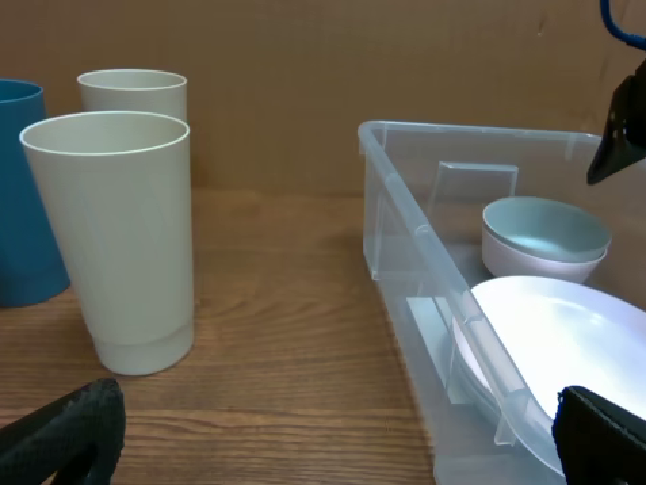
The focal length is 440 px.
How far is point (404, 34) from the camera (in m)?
0.520
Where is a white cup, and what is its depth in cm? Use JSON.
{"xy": [107, 156], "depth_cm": 22.2}
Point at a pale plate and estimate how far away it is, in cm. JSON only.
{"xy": [583, 340], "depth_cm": 34.9}
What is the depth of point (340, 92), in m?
0.550
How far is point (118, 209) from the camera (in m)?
0.239
